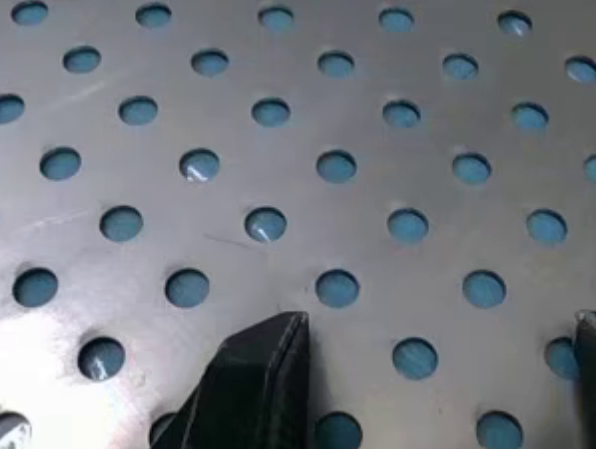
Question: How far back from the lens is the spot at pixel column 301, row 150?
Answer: 12.3cm

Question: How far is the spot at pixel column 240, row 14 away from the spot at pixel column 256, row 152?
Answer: 2.9cm

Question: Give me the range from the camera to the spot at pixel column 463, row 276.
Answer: 11.2cm

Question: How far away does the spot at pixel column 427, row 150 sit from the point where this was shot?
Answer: 12.3cm

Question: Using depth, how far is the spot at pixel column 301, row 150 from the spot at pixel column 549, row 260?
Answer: 4.1cm

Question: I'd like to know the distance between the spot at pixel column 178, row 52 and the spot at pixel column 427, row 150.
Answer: 4.5cm

